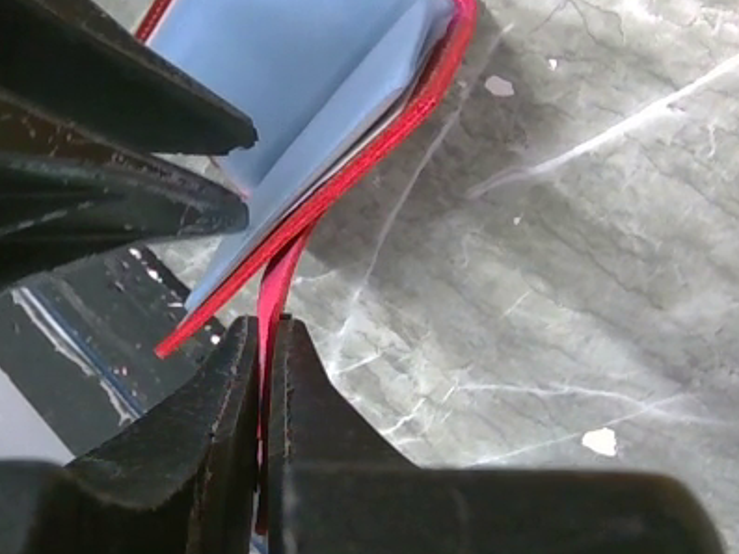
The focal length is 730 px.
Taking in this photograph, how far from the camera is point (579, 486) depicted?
0.034 metres

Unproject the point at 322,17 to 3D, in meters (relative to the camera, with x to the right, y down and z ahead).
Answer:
(-0.014, -0.075, 0.208)

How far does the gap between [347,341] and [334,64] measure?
0.309 ft

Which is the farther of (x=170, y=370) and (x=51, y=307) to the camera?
(x=51, y=307)

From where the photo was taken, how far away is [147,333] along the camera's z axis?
29.6cm

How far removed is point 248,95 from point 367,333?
0.087 meters

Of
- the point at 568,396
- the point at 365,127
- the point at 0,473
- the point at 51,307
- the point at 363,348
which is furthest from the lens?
the point at 51,307

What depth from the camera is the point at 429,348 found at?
23.8 centimetres

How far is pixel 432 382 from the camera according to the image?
242 millimetres

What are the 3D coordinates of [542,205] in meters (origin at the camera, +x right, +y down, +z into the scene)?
(0.048, -0.020, 0.209)

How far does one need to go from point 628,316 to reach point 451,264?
5.1 centimetres

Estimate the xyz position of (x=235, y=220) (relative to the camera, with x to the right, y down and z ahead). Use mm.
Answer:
(-34, -14, 182)

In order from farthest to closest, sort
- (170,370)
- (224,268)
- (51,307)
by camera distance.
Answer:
(51,307), (170,370), (224,268)

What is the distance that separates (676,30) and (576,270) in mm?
67

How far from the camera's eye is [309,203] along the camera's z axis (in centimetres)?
15.4

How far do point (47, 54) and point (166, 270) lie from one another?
0.425 feet

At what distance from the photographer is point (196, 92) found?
0.593 ft

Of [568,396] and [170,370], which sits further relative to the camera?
[170,370]

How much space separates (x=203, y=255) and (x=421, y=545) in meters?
0.249

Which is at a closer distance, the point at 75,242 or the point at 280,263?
the point at 280,263

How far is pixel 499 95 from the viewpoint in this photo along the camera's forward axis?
8.07 inches

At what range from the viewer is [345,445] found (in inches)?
3.29

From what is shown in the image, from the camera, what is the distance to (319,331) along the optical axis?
257mm
